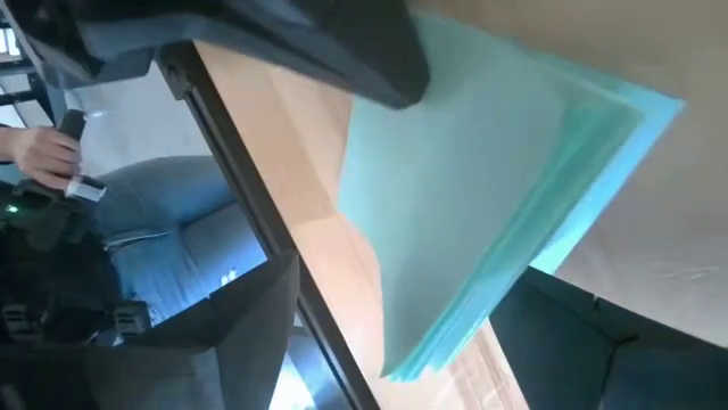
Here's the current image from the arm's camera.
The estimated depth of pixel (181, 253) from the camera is 25 inches.
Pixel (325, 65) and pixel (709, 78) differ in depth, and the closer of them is pixel (709, 78).
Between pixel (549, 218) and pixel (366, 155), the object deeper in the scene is pixel (366, 155).
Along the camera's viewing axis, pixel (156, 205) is 26 inches out.
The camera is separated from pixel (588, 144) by 3 inches.
